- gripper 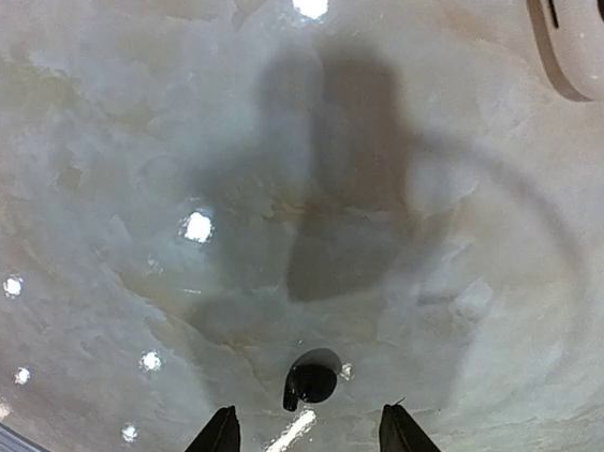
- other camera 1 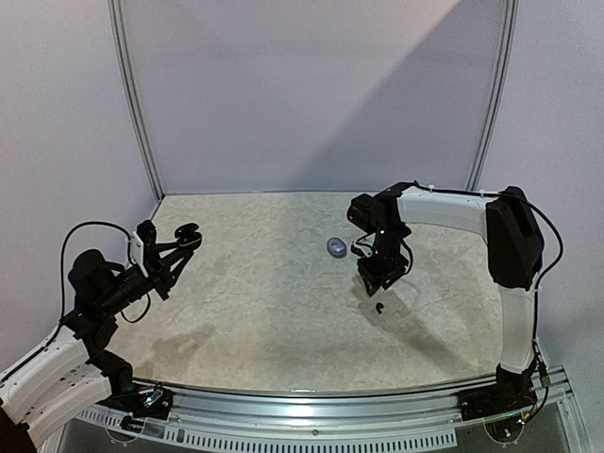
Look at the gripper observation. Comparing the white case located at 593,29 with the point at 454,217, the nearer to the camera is the white case located at 593,29.
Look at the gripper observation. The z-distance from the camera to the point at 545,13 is 2.8 inches.
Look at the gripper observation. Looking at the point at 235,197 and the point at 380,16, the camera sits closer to the point at 380,16.
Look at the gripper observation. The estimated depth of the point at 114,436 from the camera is 6.9 inches.
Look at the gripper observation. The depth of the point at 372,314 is 4.9 inches.
